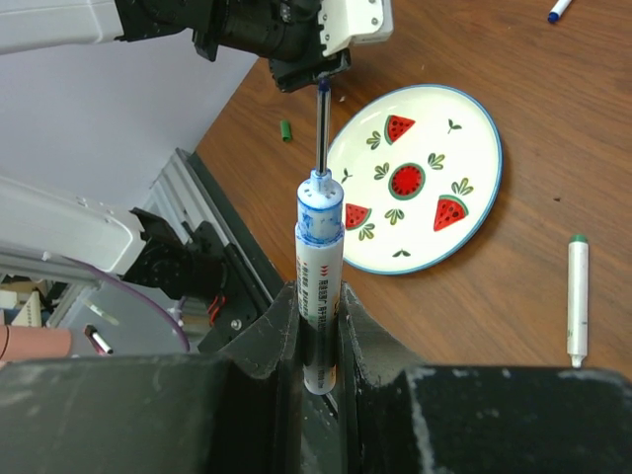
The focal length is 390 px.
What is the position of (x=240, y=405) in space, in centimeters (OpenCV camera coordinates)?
(-1.0, 1.9, 4.4)

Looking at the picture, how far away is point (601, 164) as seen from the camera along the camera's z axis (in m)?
0.313

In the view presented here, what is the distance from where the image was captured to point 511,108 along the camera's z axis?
369 mm

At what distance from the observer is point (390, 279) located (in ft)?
1.312

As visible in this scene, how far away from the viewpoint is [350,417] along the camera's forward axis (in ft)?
0.233

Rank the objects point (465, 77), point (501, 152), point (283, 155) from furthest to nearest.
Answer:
point (283, 155)
point (465, 77)
point (501, 152)

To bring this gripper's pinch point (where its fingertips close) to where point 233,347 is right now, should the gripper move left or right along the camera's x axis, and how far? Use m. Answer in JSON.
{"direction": "left", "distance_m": 0.018}

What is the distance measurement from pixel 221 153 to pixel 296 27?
0.295m

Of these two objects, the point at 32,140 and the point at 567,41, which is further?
the point at 32,140

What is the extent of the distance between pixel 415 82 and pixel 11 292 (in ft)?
9.118

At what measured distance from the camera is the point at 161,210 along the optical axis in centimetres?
69.1

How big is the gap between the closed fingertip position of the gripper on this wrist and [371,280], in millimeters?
269

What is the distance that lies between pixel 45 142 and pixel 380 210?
530 millimetres

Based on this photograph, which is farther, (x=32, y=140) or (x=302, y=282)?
(x=32, y=140)

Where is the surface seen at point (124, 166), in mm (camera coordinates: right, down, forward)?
(-350, -135, 678)

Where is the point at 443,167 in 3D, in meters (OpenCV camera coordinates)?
(0.120, -0.075, 0.386)

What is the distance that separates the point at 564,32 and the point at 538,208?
6.78 inches

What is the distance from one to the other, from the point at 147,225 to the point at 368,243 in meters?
0.248

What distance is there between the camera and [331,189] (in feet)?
0.264

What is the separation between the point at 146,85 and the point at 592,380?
2.303 ft

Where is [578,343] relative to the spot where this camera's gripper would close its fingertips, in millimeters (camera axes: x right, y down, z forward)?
(191, 57, 137)

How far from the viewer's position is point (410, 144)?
0.416 metres

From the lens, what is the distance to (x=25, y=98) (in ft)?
1.765

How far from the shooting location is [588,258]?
301mm

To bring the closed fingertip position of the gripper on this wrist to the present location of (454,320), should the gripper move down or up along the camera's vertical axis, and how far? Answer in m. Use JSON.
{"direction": "down", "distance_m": 0.052}

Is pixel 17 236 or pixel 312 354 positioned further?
pixel 17 236

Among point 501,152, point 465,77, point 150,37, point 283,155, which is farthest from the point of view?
point 283,155
